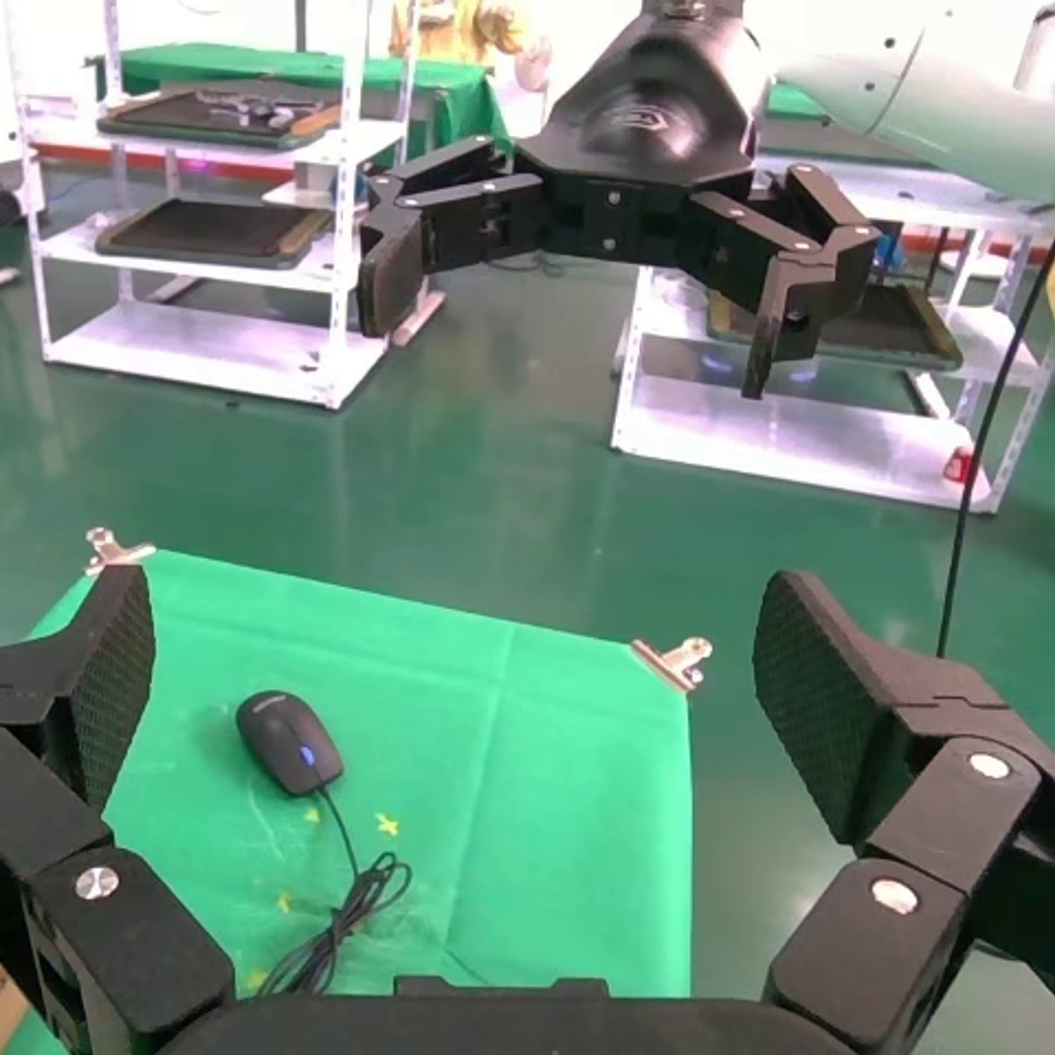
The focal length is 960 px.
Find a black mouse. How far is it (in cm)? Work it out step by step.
Location: (280, 726)
Opposite edges: (257, 692), (317, 787)
Size in pixels = sqrt((317 - 257)**2 + (787 - 692)**2) = 112 px
Real size ~ 8.8 cm
Depth = focal length * real size / size in pixels = 960 * 8.8 / 112 = 75.4 cm
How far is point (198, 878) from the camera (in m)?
0.65
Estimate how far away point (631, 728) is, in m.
0.79
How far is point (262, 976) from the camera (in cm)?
59.1
